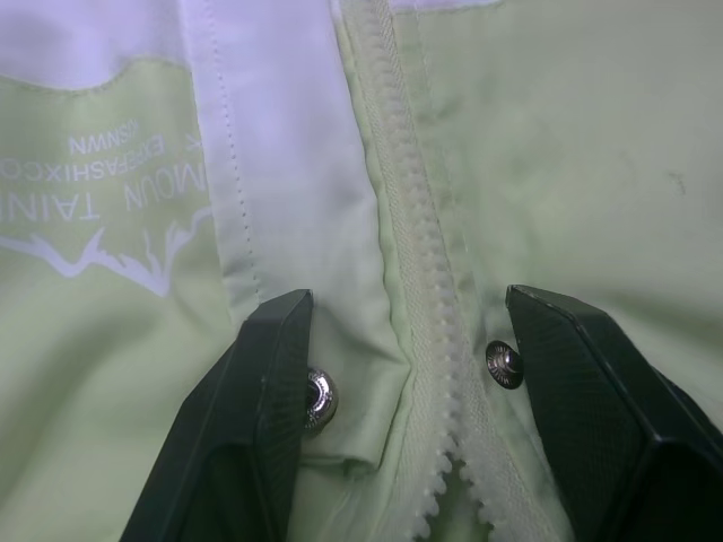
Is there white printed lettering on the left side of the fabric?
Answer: Yes, there is.
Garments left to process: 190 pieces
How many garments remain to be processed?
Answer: There are 190 pieces left to process.
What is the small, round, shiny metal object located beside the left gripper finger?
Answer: A metal snap button
Looking at this photo, what's the depth of pixel x=140, y=277?
Answer: 10.1 cm
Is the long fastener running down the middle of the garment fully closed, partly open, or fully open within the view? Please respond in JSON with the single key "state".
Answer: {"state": "partly open"}
